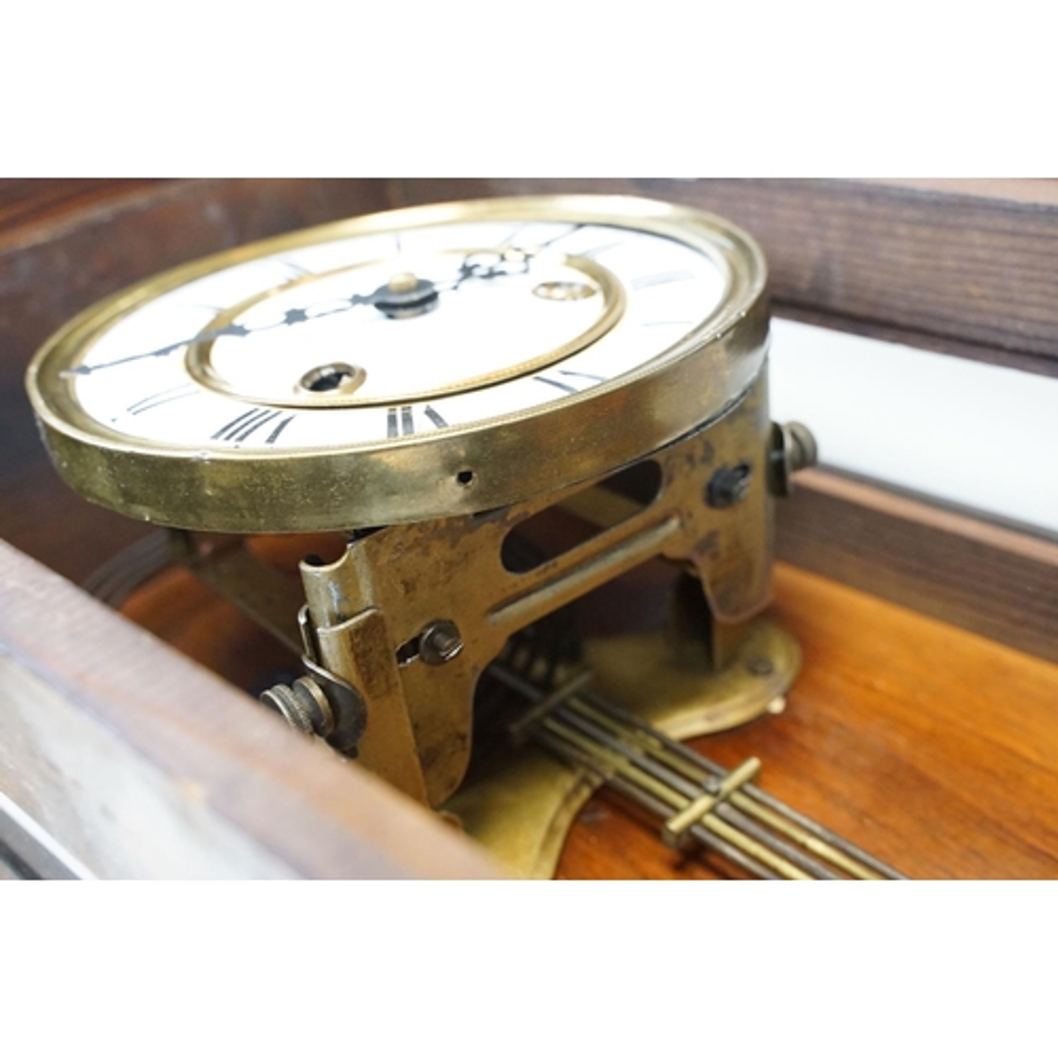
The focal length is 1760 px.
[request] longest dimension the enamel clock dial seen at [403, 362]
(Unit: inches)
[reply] 7 inches
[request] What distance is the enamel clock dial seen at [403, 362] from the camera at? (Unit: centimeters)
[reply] 43 centimeters
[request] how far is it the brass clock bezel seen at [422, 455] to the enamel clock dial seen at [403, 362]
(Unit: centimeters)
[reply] 5 centimeters
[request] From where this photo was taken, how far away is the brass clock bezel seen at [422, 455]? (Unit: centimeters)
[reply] 38 centimeters
